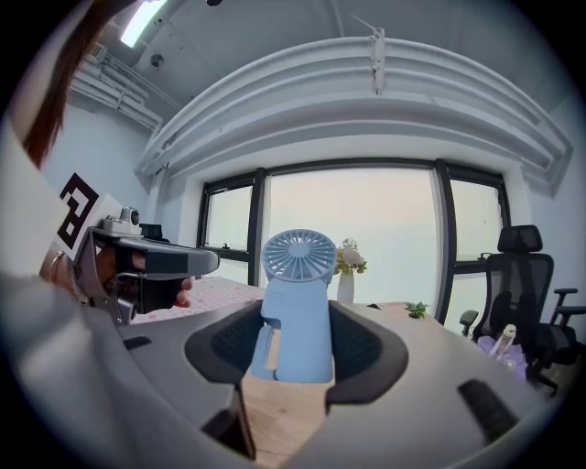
Query: From the camera, how far is pixel (282, 194)? (Unit: inches) Format: JSON
Result: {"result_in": 53.2}
Query: Point to a light blue hand-held fan, then give the depth in inches. Format: JSON
Result: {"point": [298, 315], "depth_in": 3.7}
Query: For this image, determine the depth of pixel (329, 225). (Unit: inches) Format: JSON
Result: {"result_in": 46.1}
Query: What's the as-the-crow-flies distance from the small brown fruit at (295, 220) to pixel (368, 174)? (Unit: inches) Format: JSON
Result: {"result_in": null}
